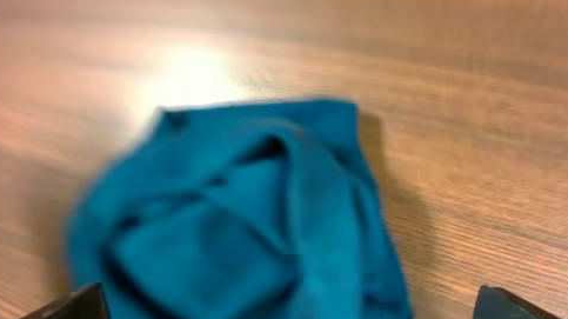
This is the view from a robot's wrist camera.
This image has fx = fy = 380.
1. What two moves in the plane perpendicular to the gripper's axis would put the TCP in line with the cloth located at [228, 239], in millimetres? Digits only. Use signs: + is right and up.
[-52, -92]
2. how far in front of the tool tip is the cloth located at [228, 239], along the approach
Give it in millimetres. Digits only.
154
